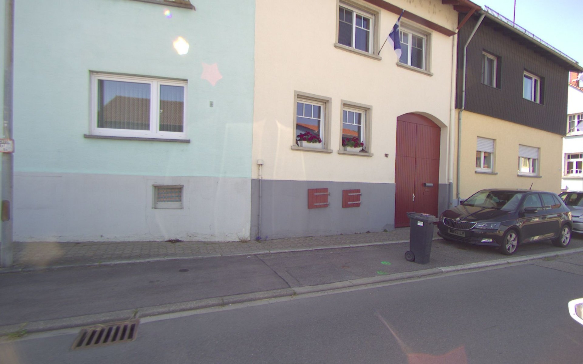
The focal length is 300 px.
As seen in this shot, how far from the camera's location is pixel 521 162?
14.1 m

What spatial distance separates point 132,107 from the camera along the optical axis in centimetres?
682

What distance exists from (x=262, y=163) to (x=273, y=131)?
815 mm

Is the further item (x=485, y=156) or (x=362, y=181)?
(x=485, y=156)

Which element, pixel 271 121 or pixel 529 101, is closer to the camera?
pixel 271 121

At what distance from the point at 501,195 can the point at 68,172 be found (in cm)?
1099

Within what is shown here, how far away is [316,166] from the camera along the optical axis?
7952mm

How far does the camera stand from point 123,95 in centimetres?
690

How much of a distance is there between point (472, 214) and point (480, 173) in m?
5.88

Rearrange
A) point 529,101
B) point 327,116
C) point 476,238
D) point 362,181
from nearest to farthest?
point 476,238, point 327,116, point 362,181, point 529,101

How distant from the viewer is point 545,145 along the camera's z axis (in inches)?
588

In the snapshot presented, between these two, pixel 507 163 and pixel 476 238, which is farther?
pixel 507 163

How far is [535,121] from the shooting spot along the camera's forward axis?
46.1 feet

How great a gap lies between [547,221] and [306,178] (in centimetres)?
630

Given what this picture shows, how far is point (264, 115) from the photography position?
715cm

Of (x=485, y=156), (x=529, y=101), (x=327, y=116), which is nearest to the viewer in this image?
(x=327, y=116)

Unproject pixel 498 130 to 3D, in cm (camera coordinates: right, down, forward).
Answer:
(851, -216, 1244)

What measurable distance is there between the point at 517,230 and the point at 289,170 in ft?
18.5

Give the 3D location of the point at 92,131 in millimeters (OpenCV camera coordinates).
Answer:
(-4252, -1061, 6304)

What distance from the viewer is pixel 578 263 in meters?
6.11

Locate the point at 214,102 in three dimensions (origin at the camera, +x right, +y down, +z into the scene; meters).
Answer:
(-1.80, -1.80, 6.80)

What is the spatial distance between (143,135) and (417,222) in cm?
599

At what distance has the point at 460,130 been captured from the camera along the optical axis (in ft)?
36.3
